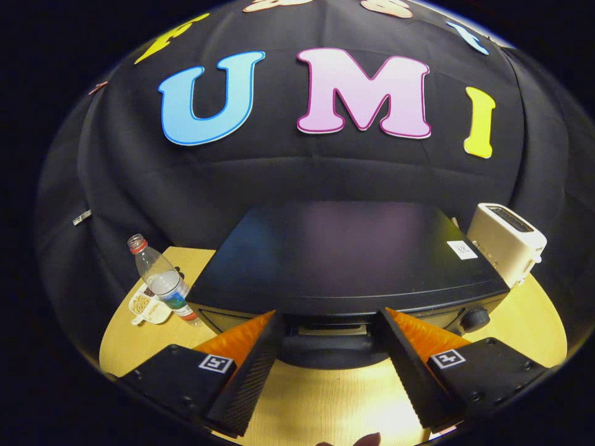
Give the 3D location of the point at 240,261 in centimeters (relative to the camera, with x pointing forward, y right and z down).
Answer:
(19.9, -6.1, 4.5)

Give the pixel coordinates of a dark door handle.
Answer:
(332, 357)

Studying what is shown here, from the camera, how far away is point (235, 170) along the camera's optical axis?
1.511 ft

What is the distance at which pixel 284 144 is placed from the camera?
16.73 inches

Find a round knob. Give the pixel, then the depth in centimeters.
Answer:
(475,318), 11.6 centimeters

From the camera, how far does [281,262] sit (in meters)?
0.194

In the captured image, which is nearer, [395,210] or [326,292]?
[326,292]

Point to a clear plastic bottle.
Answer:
(162, 279)

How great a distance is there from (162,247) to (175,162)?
1.197 feet

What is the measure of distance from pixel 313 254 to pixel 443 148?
1.599ft

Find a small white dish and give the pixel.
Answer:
(146, 306)

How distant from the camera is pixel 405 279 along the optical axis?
155 millimetres

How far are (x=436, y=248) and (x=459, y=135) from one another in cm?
45.2

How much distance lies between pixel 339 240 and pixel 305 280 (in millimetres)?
74

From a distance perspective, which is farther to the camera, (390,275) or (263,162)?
(263,162)

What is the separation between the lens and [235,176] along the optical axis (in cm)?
47.0

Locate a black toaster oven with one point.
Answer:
[341, 254]

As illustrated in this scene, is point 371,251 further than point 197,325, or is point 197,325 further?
point 197,325

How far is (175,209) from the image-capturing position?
0.524 metres

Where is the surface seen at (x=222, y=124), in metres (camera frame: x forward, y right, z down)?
(0.399, -0.193, -0.269)

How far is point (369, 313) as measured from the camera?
13.0 cm

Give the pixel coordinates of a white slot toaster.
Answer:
[507, 242]

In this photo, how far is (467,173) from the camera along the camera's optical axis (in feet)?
1.347
